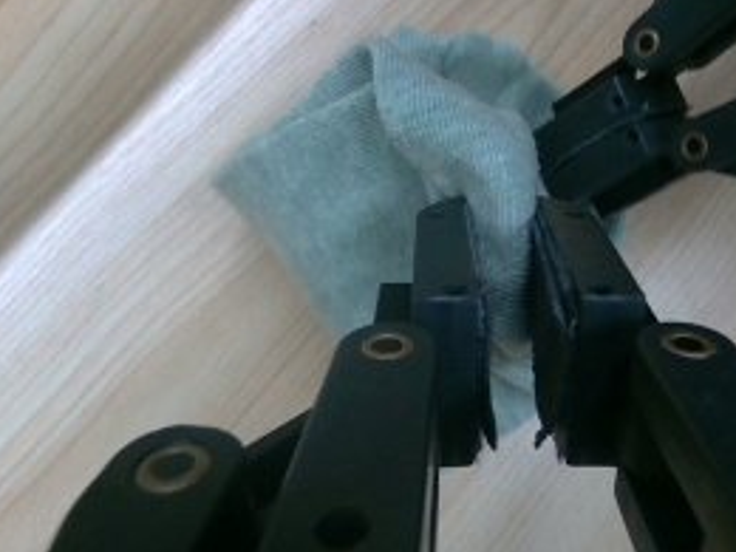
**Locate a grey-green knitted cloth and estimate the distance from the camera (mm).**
423,145, 85 millimeters

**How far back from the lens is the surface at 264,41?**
153 millimeters

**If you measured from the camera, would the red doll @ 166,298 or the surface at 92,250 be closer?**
not visible

